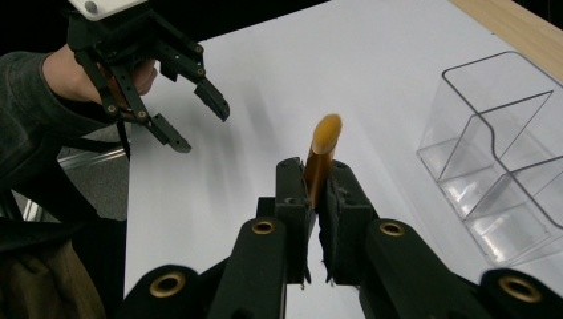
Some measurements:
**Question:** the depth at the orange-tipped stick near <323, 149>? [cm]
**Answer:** 8.2

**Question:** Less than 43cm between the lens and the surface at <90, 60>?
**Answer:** Yep

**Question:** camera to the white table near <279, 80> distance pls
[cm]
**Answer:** 40.5

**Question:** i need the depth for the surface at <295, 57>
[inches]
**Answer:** 16.8

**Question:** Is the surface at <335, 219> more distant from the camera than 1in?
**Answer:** Yep

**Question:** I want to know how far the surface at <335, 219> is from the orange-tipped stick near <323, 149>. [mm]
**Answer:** 20

